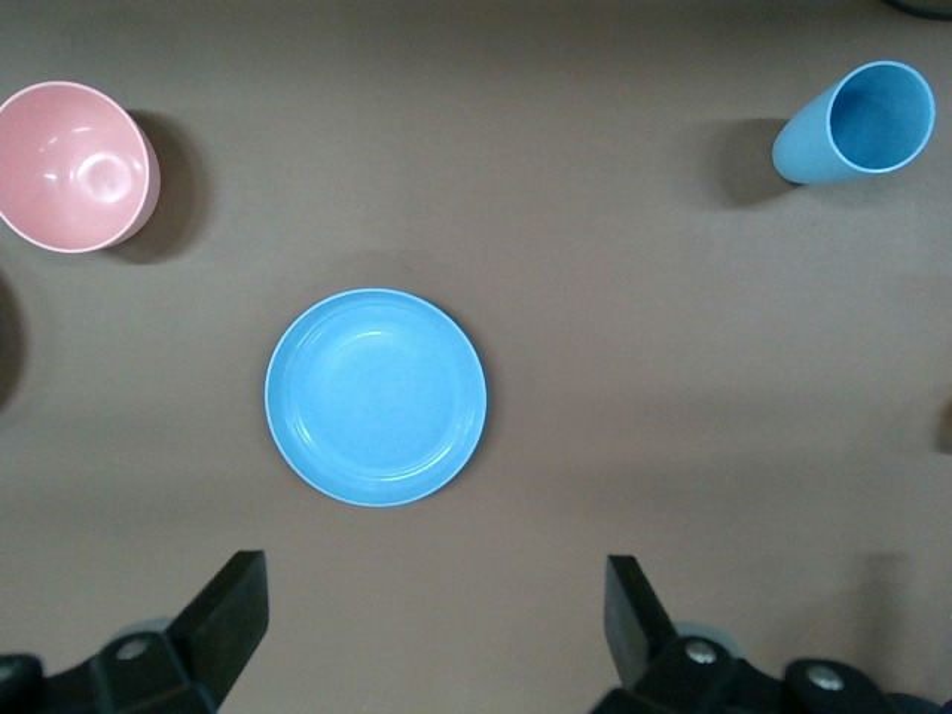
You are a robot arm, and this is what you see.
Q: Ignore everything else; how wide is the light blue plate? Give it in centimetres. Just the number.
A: 20.1
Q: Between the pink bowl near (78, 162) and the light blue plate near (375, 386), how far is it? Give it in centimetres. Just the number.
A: 32.9
